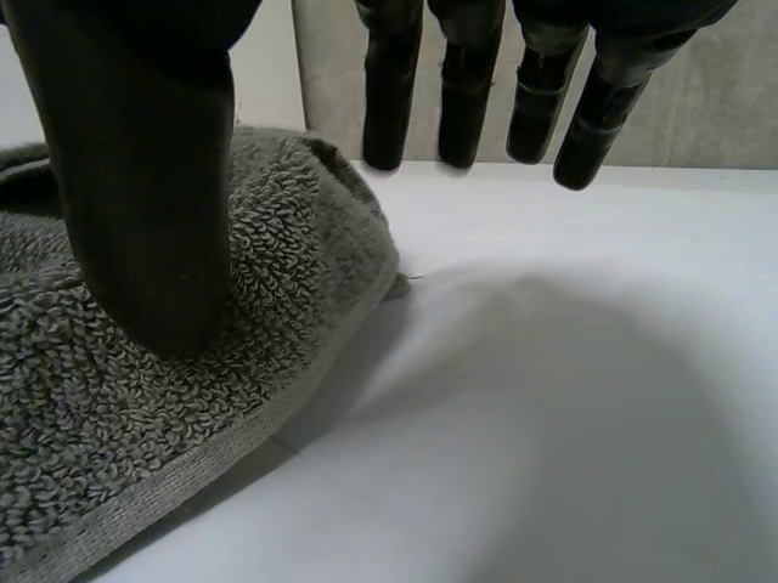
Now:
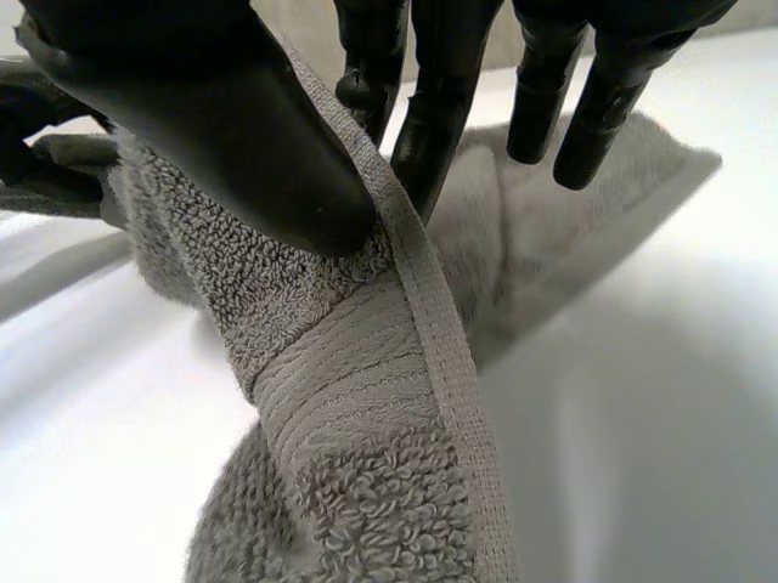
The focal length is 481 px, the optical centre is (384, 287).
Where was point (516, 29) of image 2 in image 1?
[673, 117]
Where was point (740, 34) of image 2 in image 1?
out of view
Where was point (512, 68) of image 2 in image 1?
[656, 167]
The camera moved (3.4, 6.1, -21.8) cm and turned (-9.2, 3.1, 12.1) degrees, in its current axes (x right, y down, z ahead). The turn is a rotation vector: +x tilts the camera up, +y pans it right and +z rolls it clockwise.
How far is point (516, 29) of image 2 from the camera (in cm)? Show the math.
Match in image 1: (673, 117)
Lens distortion: small
With the camera's turn undone = (673, 117) rotated by (9.2, -3.1, -12.1) degrees = (609, -28)
Disparity in x = 609 - 516 = 93 px
Pixels from centre = 609 - 384 = 225 px
Depth = (focal length * move right - pixels from centre * move ahead) / disparity = (481 * 3.4 - 225 * (-21.8)) / 93 = (1635.4 - (-4905)) / 93 = 6540.4 / 93 = 70.3 cm
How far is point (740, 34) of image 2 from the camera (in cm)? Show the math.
Match in image 1: out of view, so can't triangulate
Estimated depth ≈ 55.3 cm
